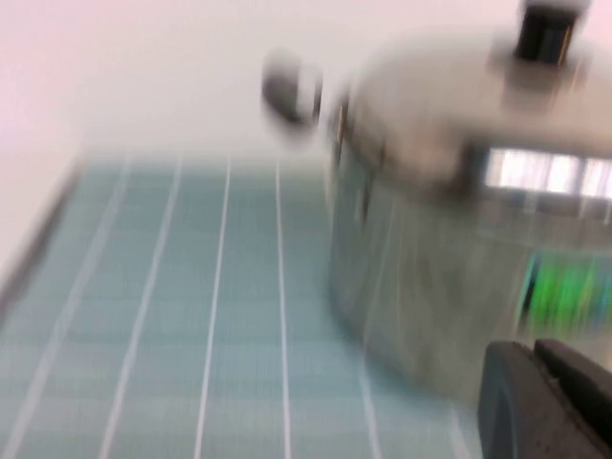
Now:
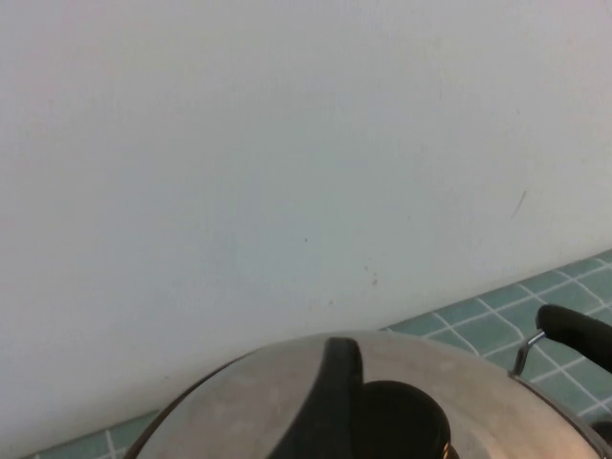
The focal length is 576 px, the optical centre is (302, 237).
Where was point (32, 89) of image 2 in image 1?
out of view
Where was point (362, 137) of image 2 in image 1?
out of view
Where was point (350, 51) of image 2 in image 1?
out of view
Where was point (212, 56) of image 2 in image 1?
out of view
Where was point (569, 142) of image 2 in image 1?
out of view
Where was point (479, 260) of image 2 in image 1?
out of view
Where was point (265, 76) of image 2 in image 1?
out of view
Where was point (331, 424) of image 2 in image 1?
on the gripper
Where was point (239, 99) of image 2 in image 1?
out of view
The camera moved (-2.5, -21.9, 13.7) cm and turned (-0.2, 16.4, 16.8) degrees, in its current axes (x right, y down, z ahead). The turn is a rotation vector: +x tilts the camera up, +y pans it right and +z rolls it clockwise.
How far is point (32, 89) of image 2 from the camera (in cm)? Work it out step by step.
Same point in image 1: out of view, so can't triangulate
Depth ~ 32.3 cm
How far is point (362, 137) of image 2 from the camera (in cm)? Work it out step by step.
Same point in image 1: out of view, so can't triangulate
Depth ~ 43.0 cm
